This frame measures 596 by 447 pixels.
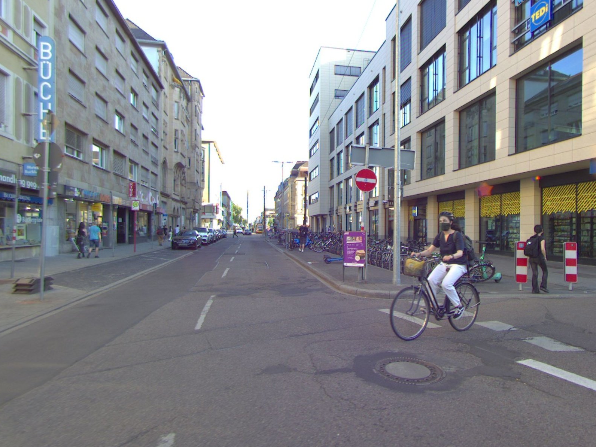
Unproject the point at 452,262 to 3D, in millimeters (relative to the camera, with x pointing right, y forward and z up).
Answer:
(2247, 5254, -547)

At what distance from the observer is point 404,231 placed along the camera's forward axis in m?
31.0

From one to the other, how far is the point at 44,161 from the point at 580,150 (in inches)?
633

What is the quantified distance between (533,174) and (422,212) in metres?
12.2

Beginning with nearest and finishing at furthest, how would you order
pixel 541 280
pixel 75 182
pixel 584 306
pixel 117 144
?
pixel 584 306
pixel 541 280
pixel 75 182
pixel 117 144

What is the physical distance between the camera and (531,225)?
16.6m

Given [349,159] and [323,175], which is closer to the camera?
[349,159]

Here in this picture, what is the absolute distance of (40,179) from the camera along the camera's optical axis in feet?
27.0

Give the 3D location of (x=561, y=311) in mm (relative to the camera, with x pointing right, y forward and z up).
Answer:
(5052, 6813, -1626)

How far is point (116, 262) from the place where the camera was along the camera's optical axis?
53.9ft

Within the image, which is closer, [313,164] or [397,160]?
[397,160]

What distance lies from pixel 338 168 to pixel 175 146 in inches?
920

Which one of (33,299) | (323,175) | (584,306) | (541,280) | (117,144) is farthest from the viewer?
(323,175)

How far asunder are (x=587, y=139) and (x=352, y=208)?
111ft

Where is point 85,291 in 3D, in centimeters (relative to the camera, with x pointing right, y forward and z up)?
(-531, 948, -164)

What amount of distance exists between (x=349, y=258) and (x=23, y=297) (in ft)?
24.4

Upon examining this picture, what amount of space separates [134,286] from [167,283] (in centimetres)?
85

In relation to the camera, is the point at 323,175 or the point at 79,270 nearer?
the point at 79,270

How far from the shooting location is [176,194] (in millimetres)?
49637

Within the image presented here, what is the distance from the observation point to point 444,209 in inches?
981

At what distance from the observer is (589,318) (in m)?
6.39

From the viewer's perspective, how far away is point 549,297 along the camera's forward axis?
8.62 metres

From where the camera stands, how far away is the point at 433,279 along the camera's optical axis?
17.2ft
